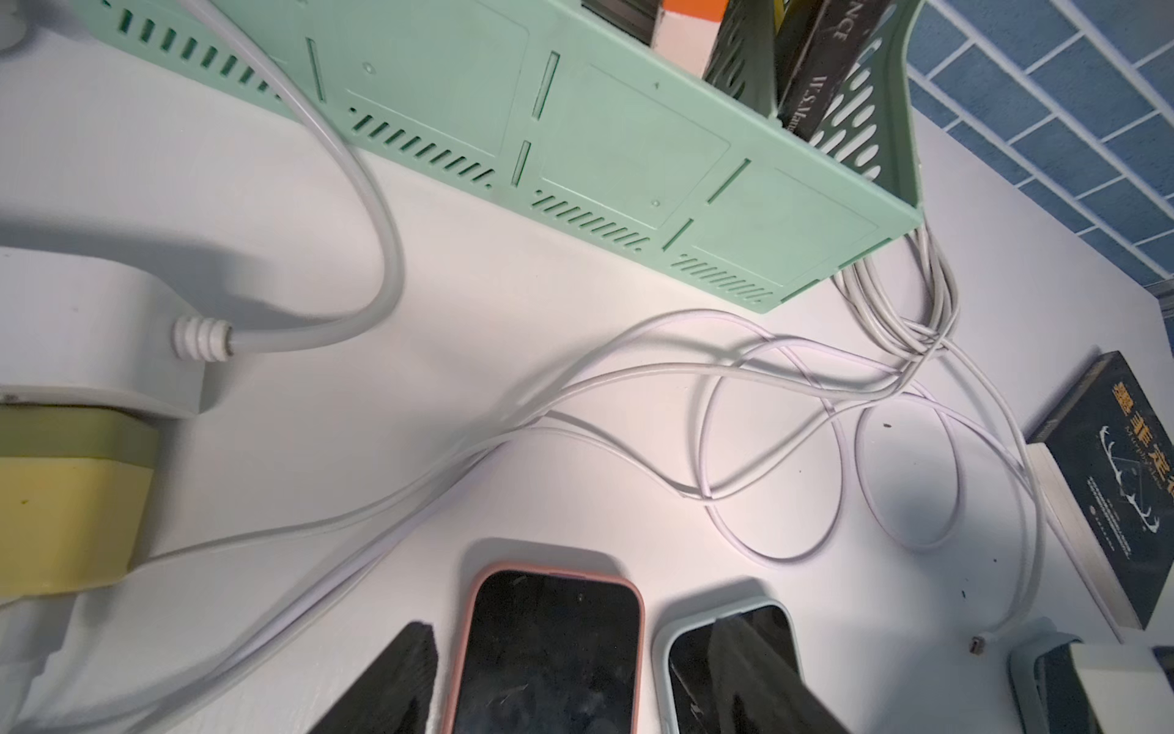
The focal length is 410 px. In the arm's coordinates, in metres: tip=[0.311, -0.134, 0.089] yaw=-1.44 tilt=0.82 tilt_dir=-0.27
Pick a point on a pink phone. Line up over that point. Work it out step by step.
Pink phone: at (548, 653)
Where the gripper would land: (506, 574)
Gap right in the image: about 0.017 m
Gap up in the image: about -0.026 m
Image right, in the arm's axes = (cos(yaw), sin(yaw)) = (cos(-1.44), sin(-1.44)) = (0.130, -0.991)
Image up, in the arm's axes = (-sin(yaw), cos(yaw)) = (0.991, 0.130)
Move = gap right * image right + gap up * image up = 0.017 * (0.130, -0.991) + (-0.026) * (0.991, 0.130) = (-0.024, -0.020) m
New position = tip + move = (0.311, -0.134) + (-0.024, -0.020) = (0.287, -0.154) m
Distance to move = sqrt((-0.024)^2 + (-0.020)^2) = 0.031 m
Lined up already (within 0.02 m)? 0.031 >= 0.02, so no
